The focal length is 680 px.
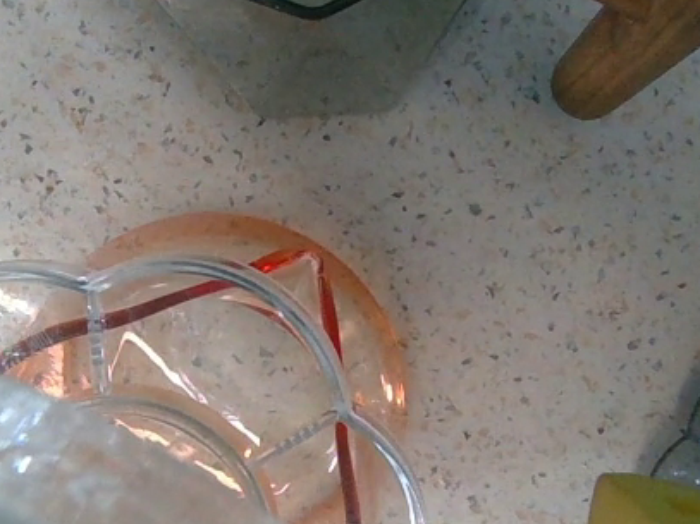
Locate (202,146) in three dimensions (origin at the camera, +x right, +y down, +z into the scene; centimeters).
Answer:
(-4.2, -3.3, 19.3)

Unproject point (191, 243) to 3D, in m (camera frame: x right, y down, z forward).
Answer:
(-0.046, -0.005, 0.194)

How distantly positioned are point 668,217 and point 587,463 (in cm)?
7.7

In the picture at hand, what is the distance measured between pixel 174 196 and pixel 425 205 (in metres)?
0.073

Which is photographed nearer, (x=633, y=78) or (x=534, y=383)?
(x=633, y=78)

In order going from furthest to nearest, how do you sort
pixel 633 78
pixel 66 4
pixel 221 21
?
pixel 66 4
pixel 633 78
pixel 221 21

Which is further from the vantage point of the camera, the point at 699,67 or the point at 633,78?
the point at 699,67

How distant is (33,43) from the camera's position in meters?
0.190

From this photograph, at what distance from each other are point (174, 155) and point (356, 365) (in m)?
0.080

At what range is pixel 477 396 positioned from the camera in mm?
200

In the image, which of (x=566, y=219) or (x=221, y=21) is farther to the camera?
(x=566, y=219)

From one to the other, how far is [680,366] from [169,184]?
6.32 inches

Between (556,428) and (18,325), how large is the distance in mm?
162

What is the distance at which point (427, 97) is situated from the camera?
0.193 meters

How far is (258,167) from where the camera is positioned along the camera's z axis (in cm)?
19.4

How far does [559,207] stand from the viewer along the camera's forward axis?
0.645ft

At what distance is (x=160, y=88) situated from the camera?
0.191 metres

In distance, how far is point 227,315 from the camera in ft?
0.642

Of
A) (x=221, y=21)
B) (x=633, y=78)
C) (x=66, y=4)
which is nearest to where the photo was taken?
(x=221, y=21)

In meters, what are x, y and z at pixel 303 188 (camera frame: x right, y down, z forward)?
(-0.013, -0.021, 0.195)

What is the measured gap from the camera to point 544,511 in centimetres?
20.4

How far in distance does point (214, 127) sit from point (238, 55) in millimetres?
58

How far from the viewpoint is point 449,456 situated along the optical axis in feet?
0.662
